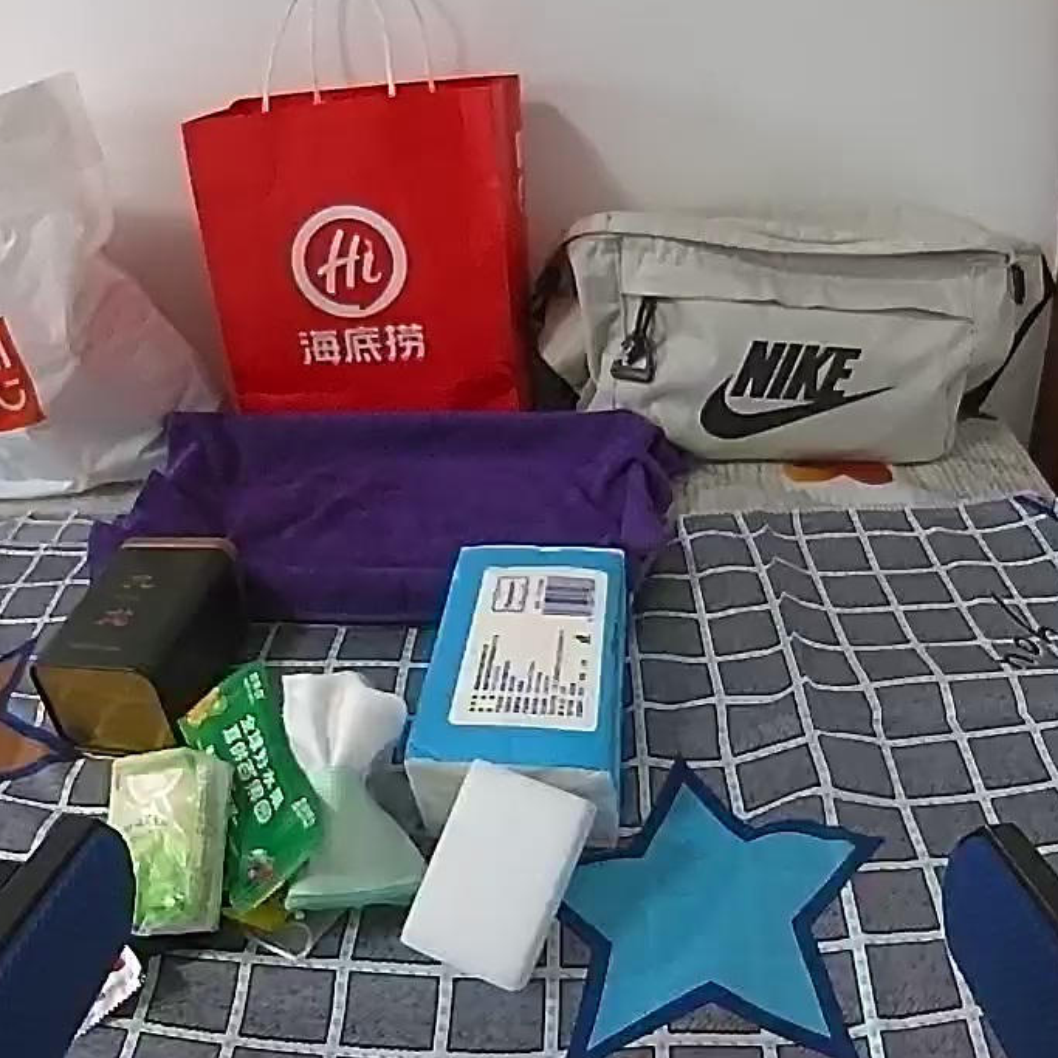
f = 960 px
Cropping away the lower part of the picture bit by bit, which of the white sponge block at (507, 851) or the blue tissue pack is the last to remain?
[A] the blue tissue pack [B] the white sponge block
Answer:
[A] the blue tissue pack
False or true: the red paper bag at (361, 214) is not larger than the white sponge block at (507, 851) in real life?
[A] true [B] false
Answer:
[B] false
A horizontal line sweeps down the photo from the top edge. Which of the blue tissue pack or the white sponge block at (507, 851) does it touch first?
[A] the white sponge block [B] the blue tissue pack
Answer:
[B] the blue tissue pack
